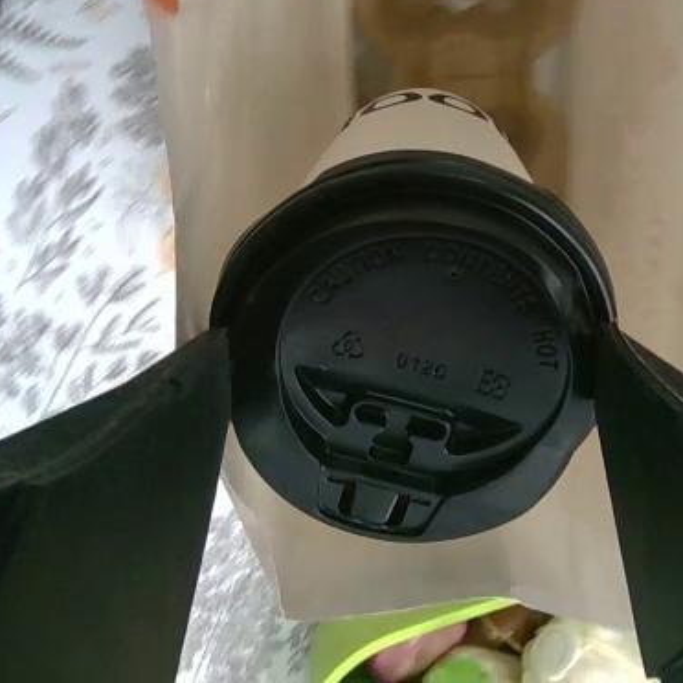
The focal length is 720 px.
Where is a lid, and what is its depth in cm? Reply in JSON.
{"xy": [415, 307], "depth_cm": 13.7}
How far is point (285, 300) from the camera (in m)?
0.138
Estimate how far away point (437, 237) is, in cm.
13.3
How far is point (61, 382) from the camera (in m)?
0.387
